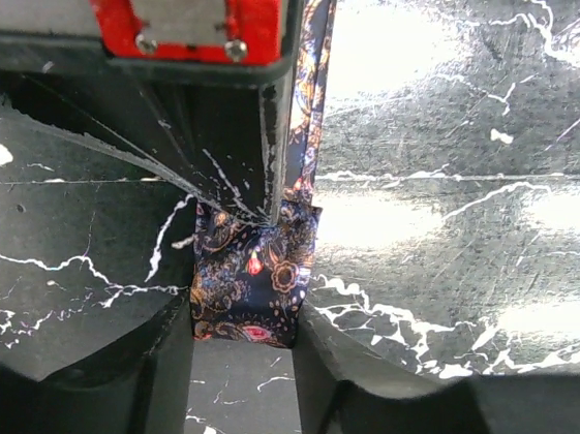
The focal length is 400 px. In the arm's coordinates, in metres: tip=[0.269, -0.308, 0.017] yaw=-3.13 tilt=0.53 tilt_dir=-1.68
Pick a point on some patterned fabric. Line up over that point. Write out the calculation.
Patterned fabric: pixel (252, 271)
Spot straight below the gripper: (245, 304)
Gap right in the image ≈ 0.001 m
Gap up in the image ≈ 0.020 m
Image right, in the arm's axes = (cos(yaw), sin(yaw)) = (cos(-3.13), sin(-3.13)) = (-1.000, -0.012)
Image up, in the arm's axes = (-sin(yaw), cos(yaw)) = (0.012, -1.000)
Move = gap right × image right + gap up × image up = 0.001 × (-1.000, -0.012) + 0.020 × (0.012, -1.000) = (-0.001, -0.020) m
New position = tip + move = (0.269, -0.308) + (-0.001, -0.020) = (0.268, -0.328) m
Distance to move = √((-0.001)² + (-0.020)²) = 0.02002 m
Already lined up (within 0.02 m)? 0.02002 ≥ 0.02, so no
